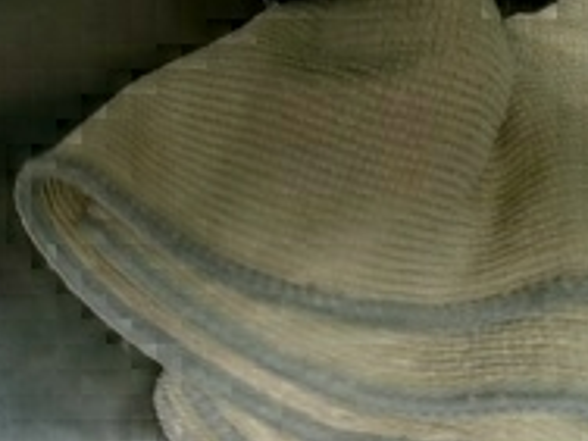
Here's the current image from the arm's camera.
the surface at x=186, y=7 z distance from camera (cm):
17.5
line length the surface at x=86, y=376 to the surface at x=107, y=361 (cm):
0.5
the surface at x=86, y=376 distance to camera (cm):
17.1
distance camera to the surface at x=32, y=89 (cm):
17.3
